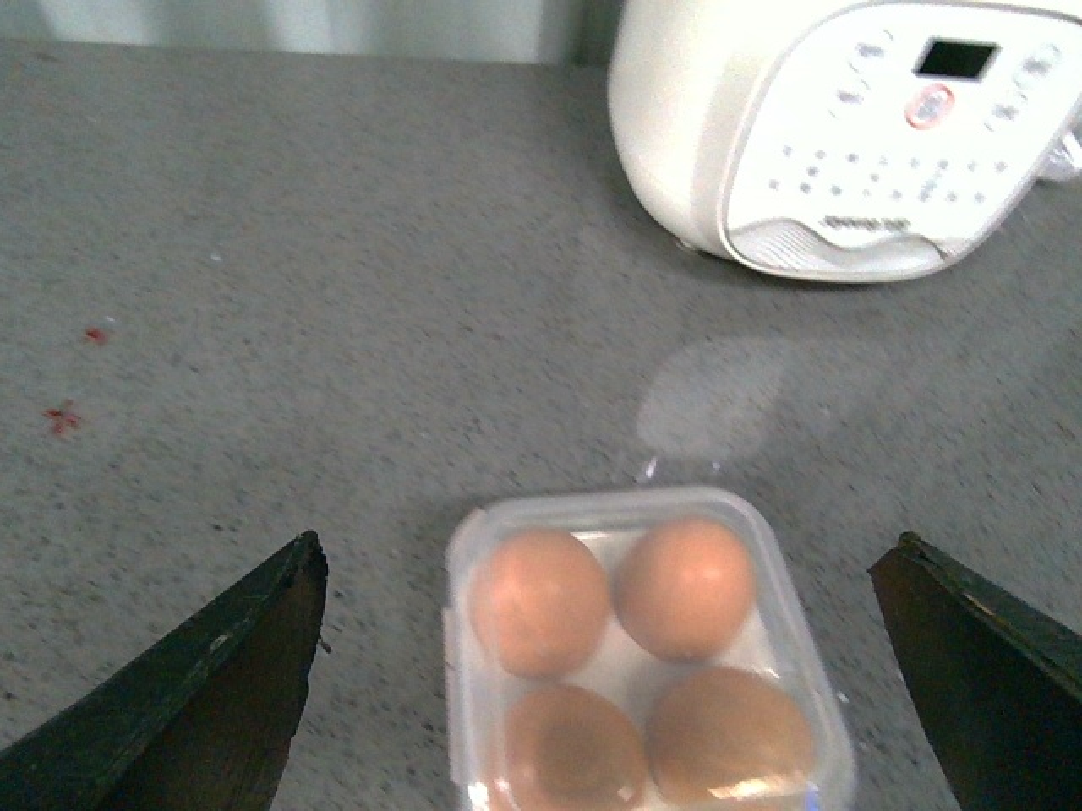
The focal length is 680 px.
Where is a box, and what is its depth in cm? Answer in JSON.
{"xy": [771, 646], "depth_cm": 18.9}
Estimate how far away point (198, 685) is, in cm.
6.8
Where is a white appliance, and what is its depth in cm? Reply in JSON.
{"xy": [808, 139], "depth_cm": 29.3}
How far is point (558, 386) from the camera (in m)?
0.313
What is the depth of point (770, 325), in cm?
36.2
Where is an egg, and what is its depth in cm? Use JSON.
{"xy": [685, 582], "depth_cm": 19.6}
